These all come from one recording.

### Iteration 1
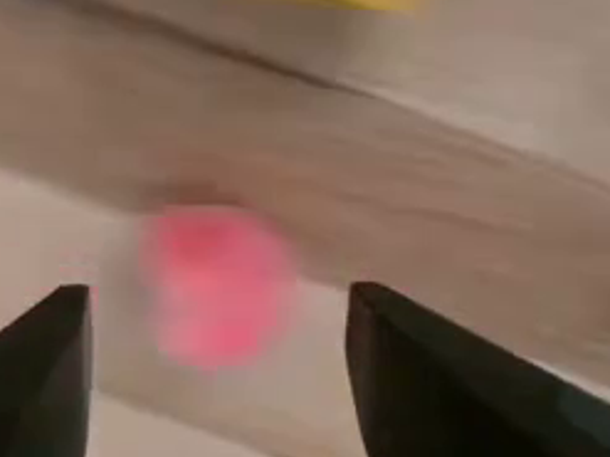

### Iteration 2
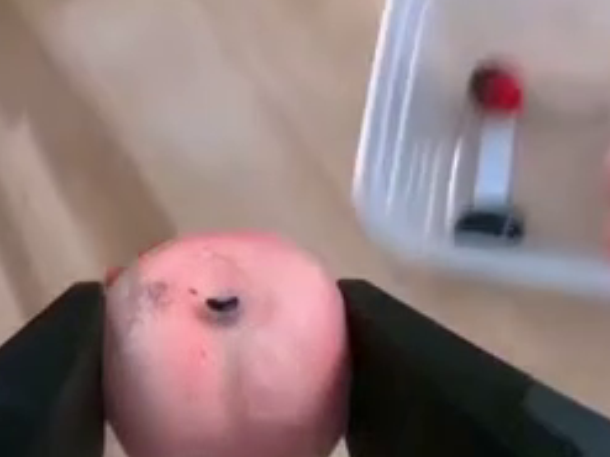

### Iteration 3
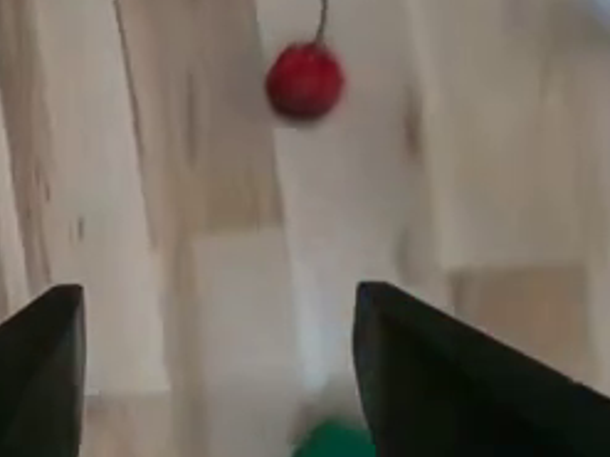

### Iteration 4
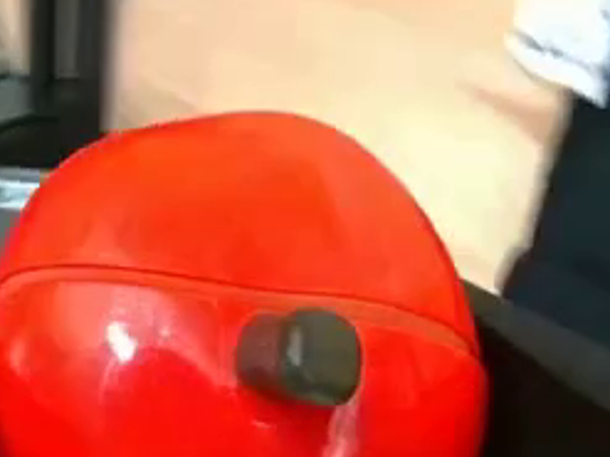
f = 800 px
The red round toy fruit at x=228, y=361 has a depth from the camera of 7.5 cm.
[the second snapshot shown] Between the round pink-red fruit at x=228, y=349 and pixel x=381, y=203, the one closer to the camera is the round pink-red fruit at x=228, y=349.
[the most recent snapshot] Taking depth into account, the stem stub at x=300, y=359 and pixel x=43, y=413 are 2.7 cm apart.
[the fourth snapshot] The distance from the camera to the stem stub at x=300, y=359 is 6.8 cm.
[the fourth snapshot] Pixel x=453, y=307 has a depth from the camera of 8.7 cm.
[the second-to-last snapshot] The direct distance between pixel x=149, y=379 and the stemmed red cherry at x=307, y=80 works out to 10.7 cm.
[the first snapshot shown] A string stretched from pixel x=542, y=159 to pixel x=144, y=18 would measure 7.9 cm.
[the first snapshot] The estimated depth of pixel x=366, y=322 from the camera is 10.0 cm.
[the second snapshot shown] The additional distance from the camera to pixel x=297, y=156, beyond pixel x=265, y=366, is 27.6 cm.
